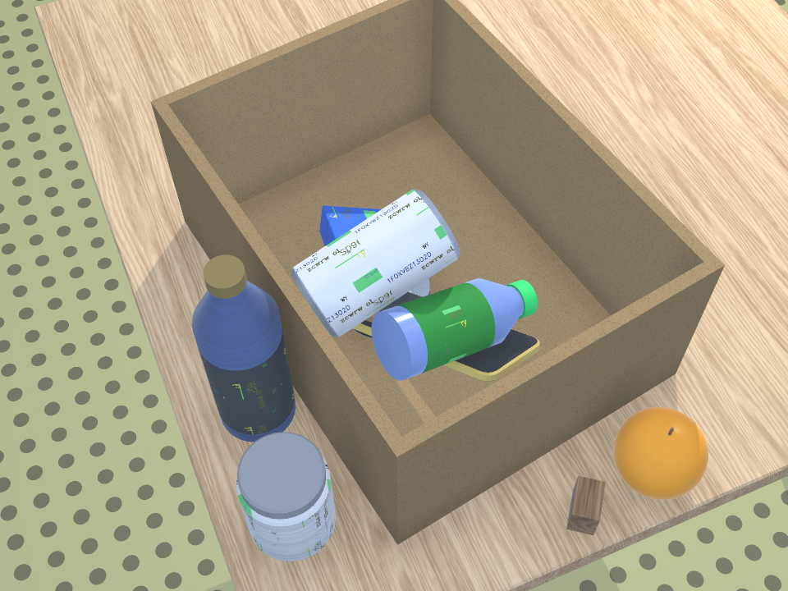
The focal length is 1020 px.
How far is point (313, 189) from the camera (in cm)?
105.0
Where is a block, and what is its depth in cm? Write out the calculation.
Pixel: (586, 506)
Opposite edges: (581, 532), (590, 479)
Size in the image = √((590 − 581)² + (532 − 479)²) = 54 px
True size ≈ 4.5 cm
Depth = focal length × true size ÷ size in the image = 1020 × 4.5 ÷ 54 = 85.0 cm
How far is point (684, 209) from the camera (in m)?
1.04
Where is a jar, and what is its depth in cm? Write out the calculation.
Pixel: (286, 496)
Opposite edges: (243, 511), (330, 482)
Size in the image = √((330 − 243)² + (511 − 482)²) = 92 px
True size ≈ 6.8 cm
Depth = focal length × true size ÷ size in the image = 1020 × 6.8 ÷ 92 = 75.4 cm
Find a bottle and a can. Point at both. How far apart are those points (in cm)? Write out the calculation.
Bottle: pixel (243, 352), depth ≈ 77.1 cm
Can: pixel (376, 263), depth ≈ 77.6 cm
Difference in the image plane ≈ 12.1 cm
Depth difference = 77.6 − 77.1 = 0.5 cm
Distance = √(difference in the image plane² + depth difference²) = √(12.1² + 0.5²) = 12.1 cm
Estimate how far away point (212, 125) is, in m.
0.94
